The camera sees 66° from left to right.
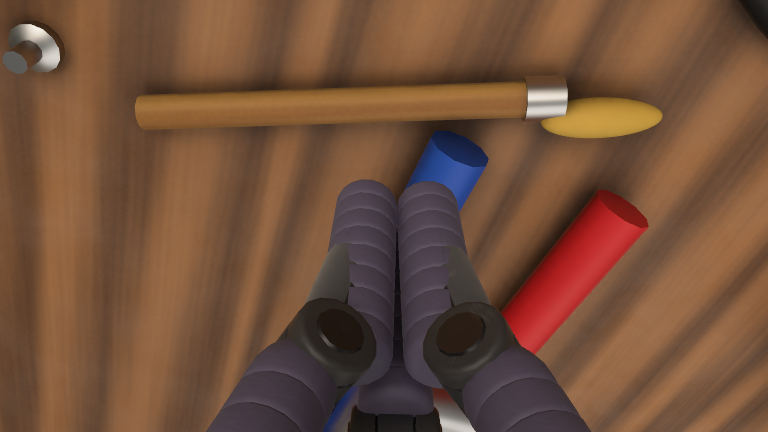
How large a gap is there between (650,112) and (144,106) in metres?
0.226

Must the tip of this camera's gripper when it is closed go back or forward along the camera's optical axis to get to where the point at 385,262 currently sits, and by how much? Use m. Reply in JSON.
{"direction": "back", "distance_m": 0.019}

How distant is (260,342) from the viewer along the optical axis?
376mm

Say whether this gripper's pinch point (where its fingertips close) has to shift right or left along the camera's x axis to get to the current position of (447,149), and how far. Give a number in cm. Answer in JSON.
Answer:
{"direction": "right", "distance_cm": 2.6}

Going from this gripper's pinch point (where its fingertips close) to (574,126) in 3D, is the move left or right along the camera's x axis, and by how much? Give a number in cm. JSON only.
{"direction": "right", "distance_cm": 8.1}

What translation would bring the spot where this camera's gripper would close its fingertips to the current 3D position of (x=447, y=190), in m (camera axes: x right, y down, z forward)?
(0.011, -0.012, 0.000)

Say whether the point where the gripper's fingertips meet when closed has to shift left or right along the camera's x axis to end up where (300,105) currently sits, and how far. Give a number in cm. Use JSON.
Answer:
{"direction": "left", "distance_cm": 4.0}

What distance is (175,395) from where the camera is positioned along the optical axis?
0.409 meters

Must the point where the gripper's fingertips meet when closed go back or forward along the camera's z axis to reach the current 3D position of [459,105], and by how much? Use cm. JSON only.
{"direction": "forward", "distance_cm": 12.9}

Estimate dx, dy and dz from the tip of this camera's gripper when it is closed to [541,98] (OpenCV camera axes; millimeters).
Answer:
(66, -57, 125)

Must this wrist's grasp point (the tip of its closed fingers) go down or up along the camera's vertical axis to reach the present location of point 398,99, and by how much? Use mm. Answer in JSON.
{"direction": "up", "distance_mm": 58}

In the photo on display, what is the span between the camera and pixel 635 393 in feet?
1.315

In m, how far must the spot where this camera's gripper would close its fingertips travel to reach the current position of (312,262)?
0.211

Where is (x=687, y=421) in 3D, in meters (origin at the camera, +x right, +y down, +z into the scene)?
(0.217, 0.147, 0.419)

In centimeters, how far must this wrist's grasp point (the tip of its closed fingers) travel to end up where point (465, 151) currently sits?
15.2

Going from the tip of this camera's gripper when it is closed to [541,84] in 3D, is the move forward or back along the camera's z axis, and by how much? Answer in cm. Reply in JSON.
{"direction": "forward", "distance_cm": 12.6}

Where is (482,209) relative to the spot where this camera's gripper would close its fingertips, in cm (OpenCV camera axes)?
(5.0, -1.0, 18.2)

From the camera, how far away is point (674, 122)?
0.280 metres
